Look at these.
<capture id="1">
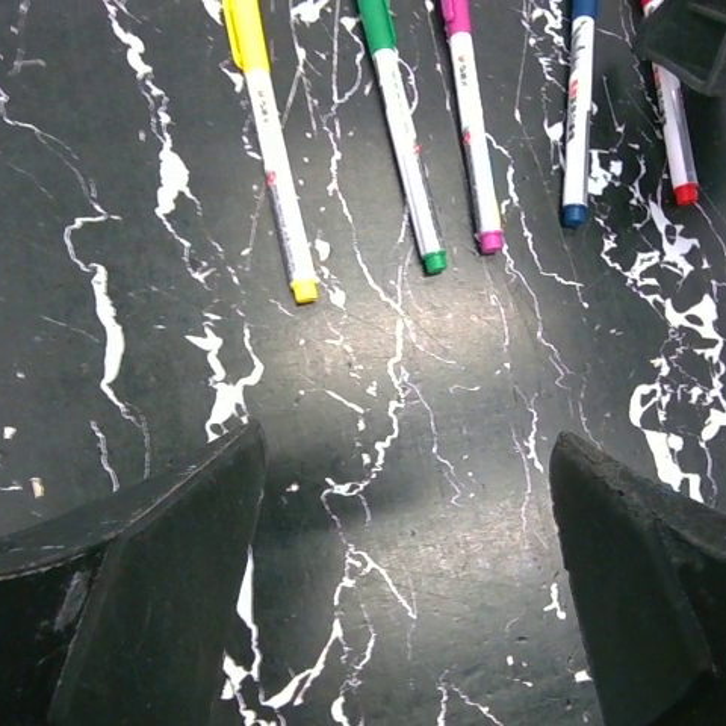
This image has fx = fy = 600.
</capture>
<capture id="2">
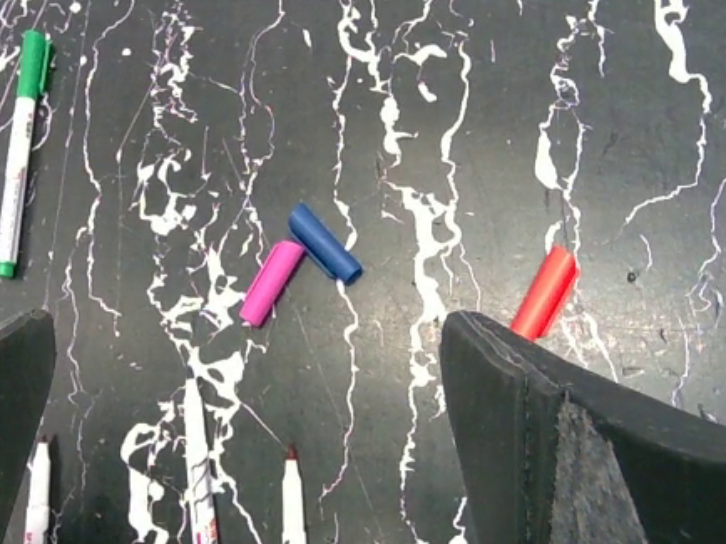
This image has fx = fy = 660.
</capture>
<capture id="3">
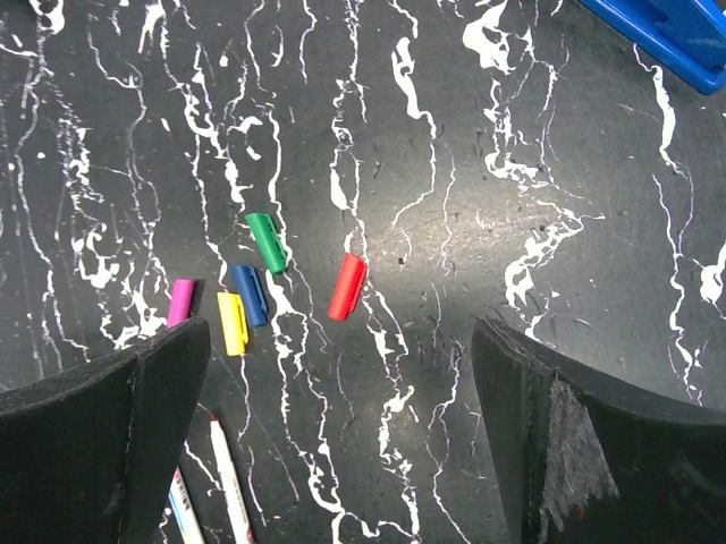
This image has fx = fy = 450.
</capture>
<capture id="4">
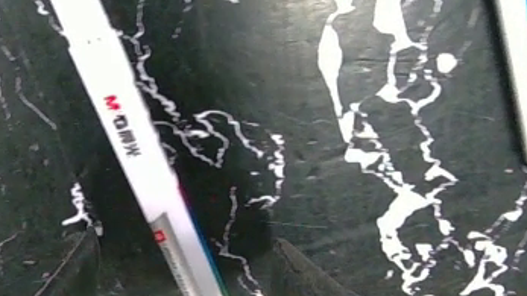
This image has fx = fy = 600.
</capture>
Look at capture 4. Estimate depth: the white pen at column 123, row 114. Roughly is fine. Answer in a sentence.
As far as I can tell, the white pen at column 123, row 114 is 12 cm from the camera.
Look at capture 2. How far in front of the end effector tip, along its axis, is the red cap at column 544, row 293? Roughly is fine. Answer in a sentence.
Moving straight along its axis, the tool tip reaches the level of the red cap at column 544, row 293 after 7 cm.
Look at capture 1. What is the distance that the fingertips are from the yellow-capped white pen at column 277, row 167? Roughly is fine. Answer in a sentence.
The straight-line distance between the gripper tips and the yellow-capped white pen at column 277, row 167 is 15 cm.
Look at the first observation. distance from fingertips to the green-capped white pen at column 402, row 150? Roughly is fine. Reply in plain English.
Distance from the fingertips to the green-capped white pen at column 402, row 150: 15 cm.
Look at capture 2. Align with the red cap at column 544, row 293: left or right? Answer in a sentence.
The red cap at column 544, row 293 lies to the gripper's right.
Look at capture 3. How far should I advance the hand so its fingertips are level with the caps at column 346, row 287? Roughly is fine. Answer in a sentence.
Depth-wise, along the approach, the caps at column 346, row 287 lie in front of the fingers by 9 cm.
